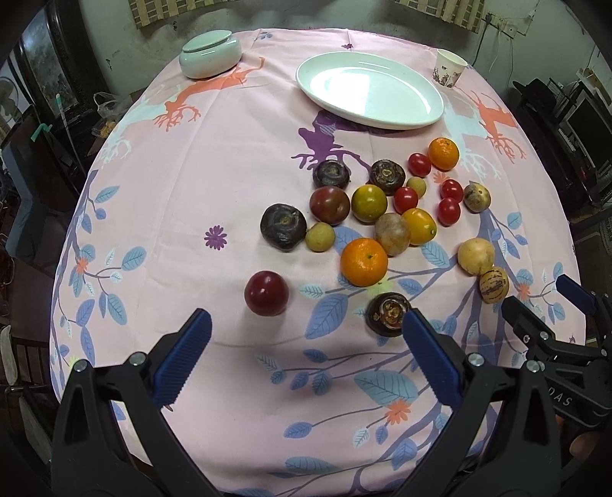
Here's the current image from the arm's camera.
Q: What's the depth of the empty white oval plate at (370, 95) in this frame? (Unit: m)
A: 0.335 meters
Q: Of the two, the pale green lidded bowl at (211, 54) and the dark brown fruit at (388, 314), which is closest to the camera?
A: the dark brown fruit
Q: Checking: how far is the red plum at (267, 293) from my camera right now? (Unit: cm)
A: 18.9 centimeters
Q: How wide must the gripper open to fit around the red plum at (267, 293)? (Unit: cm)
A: 3.8 centimeters
